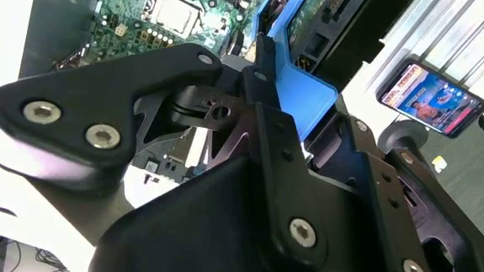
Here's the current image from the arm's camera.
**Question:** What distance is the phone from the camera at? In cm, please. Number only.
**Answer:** 49

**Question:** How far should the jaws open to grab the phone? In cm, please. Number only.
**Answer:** 8

